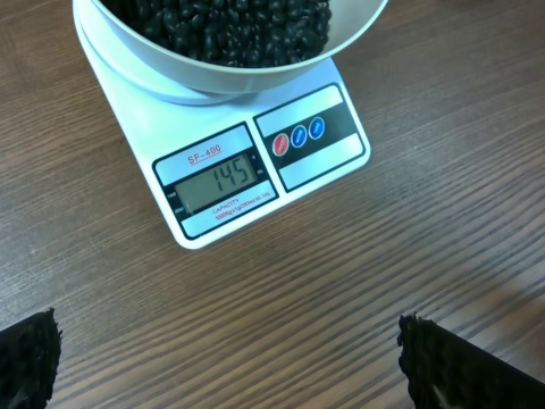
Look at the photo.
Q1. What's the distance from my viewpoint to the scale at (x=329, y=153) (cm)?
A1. 26 cm.

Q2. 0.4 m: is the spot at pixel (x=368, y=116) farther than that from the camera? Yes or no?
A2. No.

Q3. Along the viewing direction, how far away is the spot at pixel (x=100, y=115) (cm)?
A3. 24 cm.

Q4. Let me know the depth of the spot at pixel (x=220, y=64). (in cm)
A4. 21 cm.

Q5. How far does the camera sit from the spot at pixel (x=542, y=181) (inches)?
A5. 13 in.

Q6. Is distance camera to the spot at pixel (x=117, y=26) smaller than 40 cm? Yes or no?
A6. Yes.

